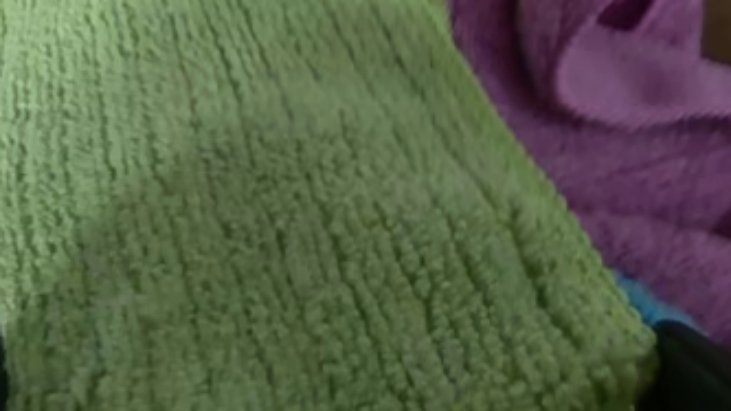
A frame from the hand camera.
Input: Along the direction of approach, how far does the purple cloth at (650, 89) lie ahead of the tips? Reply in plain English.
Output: The forward offset of the purple cloth at (650, 89) from the gripper's fingertips along the tool axis is 8.6 centimetres.
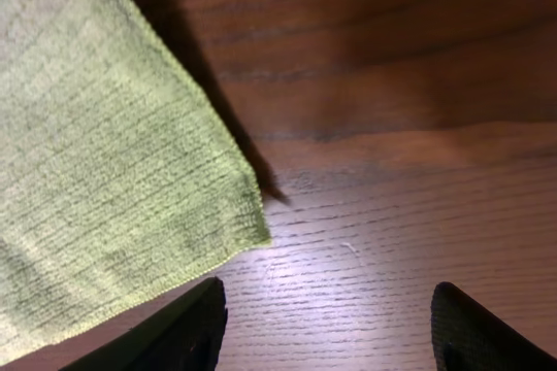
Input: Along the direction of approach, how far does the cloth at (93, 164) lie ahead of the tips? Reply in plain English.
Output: The forward offset of the cloth at (93, 164) from the gripper's fingertips along the tool axis is 6.5 centimetres.
